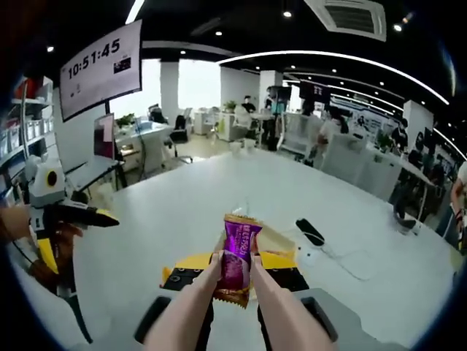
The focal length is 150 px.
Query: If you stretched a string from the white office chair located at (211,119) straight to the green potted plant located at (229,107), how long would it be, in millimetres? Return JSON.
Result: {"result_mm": 714}
